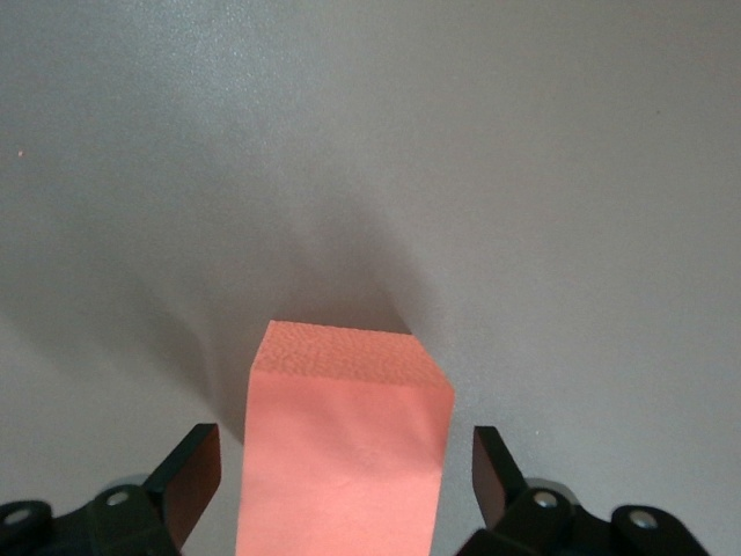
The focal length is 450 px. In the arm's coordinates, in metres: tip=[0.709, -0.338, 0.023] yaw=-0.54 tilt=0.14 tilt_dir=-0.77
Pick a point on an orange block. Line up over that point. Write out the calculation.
Orange block: at (346, 452)
Where the gripper would land: (346, 452)
Error right in the image ≈ -0.001 m
Error up in the image ≈ 0.018 m
Image right, in the arm's axes = (cos(yaw), sin(yaw)) = (cos(-0.54), sin(-0.54)) = (0.858, -0.514)
Image up, in the arm's axes = (-sin(yaw), cos(yaw)) = (0.514, 0.858)
Move = error right * image right + error up * image up = -0.001 * (0.858, -0.514) + 0.018 * (0.514, 0.858) = (0.008, 0.016) m
Goal = tip + move = (0.709, -0.338) + (0.008, 0.016) = (0.717, -0.322) m
Distance to move = sqrt(0.008^2 + 0.016^2) = 0.018 m
Lined up already (within 0.02 m)? 0.018 < 0.02, so yes
